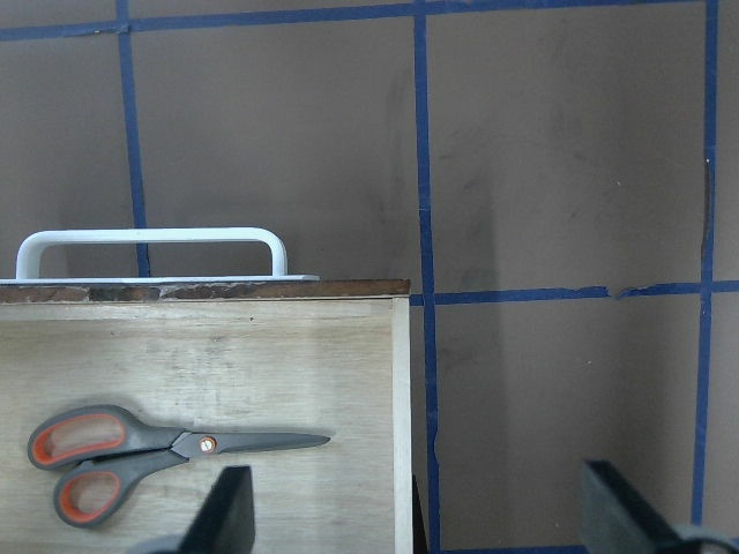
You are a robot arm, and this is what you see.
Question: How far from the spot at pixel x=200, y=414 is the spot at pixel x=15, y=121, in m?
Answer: Just about 0.304 m.

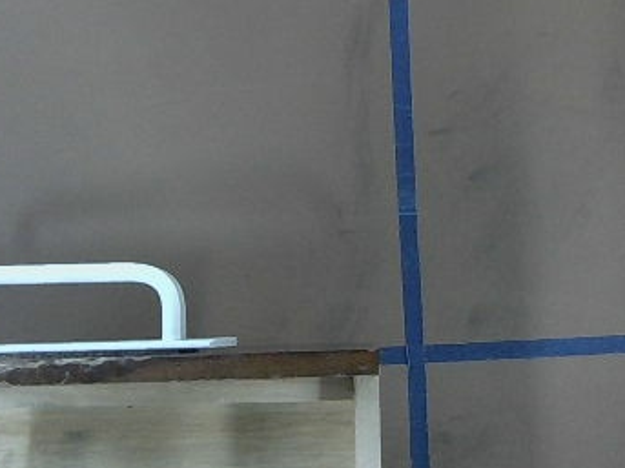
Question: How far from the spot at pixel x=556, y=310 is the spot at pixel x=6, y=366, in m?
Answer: Just about 0.286 m.

